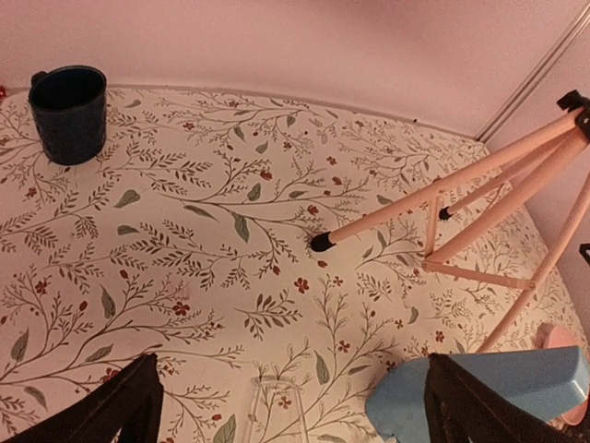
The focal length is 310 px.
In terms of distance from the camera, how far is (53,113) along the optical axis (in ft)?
0.76

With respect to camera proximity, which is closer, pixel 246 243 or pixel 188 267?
pixel 188 267

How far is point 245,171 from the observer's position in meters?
0.39

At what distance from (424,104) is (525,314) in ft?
1.65

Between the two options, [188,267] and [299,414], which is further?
[188,267]

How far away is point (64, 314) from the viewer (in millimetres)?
220

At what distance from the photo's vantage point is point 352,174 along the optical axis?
1.526 ft

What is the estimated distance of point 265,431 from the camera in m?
0.23

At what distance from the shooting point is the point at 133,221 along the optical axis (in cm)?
29.7

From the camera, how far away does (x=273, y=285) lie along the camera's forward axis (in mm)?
317

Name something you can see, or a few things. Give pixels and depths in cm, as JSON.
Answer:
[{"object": "metronome", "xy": [513, 376], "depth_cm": 17.3}]

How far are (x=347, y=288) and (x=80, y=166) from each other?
0.34m

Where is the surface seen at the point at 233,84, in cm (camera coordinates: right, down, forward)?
(-9.8, -22.3, 49.0)

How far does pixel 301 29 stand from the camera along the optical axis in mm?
440

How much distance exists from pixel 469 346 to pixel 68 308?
476mm

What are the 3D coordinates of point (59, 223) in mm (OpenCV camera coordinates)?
(-238, 7, 261)

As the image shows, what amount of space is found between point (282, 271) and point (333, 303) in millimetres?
65

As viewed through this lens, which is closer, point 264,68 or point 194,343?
point 194,343
